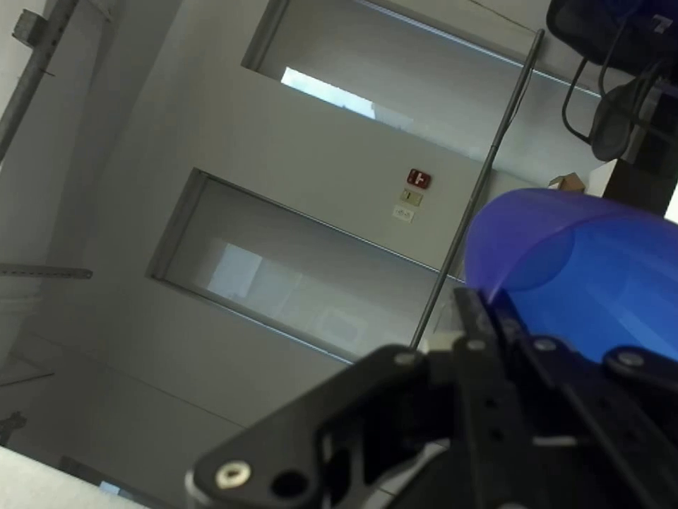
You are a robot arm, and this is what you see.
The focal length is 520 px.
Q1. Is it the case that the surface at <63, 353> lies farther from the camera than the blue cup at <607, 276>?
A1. yes

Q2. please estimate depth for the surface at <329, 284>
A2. about 290.2 centimeters

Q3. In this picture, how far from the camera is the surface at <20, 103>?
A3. about 223.3 centimeters

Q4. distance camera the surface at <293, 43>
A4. about 301.5 centimeters

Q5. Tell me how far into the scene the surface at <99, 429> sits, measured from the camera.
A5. about 301.3 centimeters

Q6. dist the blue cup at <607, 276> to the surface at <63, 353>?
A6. about 335.8 centimeters

